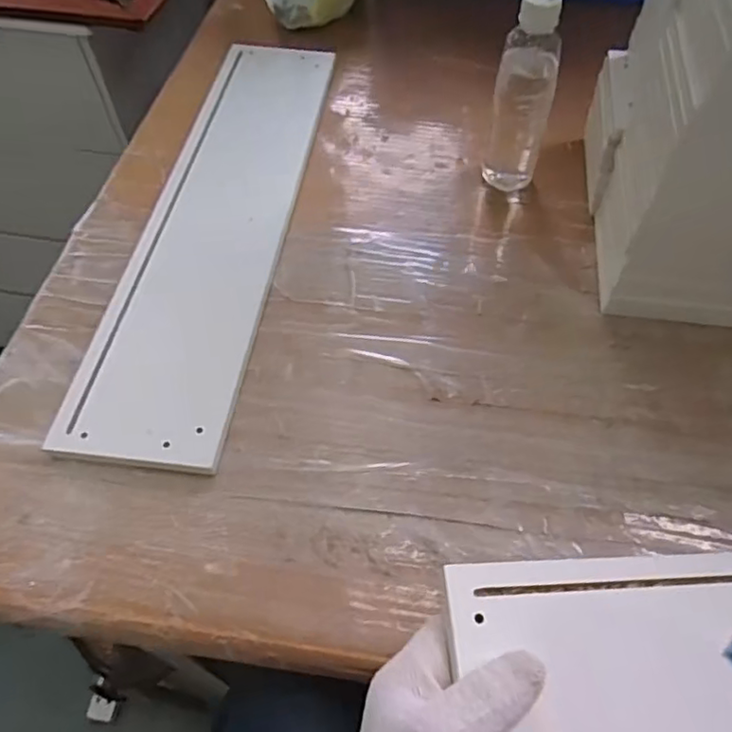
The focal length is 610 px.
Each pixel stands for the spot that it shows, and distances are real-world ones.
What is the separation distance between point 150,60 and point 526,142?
687 mm

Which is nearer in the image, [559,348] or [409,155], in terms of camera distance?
[559,348]

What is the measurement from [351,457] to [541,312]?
226 mm

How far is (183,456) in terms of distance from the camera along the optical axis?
1.549 feet

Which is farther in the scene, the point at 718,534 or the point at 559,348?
the point at 559,348

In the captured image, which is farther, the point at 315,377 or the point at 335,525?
the point at 315,377

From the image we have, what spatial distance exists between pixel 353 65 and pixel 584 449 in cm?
59.8

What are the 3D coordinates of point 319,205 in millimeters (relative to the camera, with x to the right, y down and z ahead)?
(-47, -162, 630)

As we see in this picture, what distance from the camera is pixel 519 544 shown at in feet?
1.419

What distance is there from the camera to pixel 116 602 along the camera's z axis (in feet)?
1.383

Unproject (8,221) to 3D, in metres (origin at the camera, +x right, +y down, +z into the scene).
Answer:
(-0.763, -0.309, 1.359)

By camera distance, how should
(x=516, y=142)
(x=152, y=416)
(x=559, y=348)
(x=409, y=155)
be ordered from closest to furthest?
(x=152, y=416), (x=559, y=348), (x=516, y=142), (x=409, y=155)

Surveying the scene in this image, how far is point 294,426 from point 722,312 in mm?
401

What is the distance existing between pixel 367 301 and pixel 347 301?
0.019 meters

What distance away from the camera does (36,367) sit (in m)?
0.522

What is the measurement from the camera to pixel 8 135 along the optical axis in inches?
48.41

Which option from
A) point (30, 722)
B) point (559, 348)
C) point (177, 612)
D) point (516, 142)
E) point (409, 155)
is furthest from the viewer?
point (30, 722)

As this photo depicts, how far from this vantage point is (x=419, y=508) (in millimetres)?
452

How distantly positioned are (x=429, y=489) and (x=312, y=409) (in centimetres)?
11.8

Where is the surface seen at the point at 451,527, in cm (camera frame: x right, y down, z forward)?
(6.2, 11.8, 44.1)

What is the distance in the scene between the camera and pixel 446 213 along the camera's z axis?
2.119 feet

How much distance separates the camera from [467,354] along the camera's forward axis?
53.4cm

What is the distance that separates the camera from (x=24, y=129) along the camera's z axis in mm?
1226
